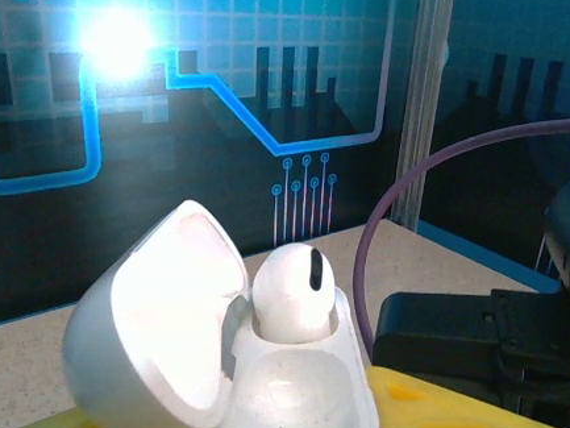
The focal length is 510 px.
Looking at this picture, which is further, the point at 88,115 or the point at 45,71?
the point at 88,115

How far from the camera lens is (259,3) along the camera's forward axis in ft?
2.178

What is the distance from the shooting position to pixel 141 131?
0.629 metres

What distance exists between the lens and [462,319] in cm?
21.2

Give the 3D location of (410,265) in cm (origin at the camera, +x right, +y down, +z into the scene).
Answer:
(18.5, 7.6, 76.0)

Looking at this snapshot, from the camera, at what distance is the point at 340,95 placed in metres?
0.794

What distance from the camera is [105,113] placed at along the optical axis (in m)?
0.597

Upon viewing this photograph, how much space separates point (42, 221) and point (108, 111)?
5.90 inches

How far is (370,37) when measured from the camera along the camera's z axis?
2.587 feet

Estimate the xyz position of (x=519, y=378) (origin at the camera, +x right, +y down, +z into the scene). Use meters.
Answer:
(0.085, 0.060, 0.186)

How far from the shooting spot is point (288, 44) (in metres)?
0.710

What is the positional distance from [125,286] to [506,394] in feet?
0.569

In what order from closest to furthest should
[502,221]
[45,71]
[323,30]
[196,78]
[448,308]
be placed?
[448,308]
[45,71]
[196,78]
[323,30]
[502,221]

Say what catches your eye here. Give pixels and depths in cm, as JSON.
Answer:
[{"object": "white charging case", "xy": [290, 415], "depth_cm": 6.4}]

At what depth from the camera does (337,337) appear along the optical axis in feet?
0.263

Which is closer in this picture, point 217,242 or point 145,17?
point 217,242

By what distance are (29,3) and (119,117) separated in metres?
0.150

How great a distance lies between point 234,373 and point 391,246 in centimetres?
76.4
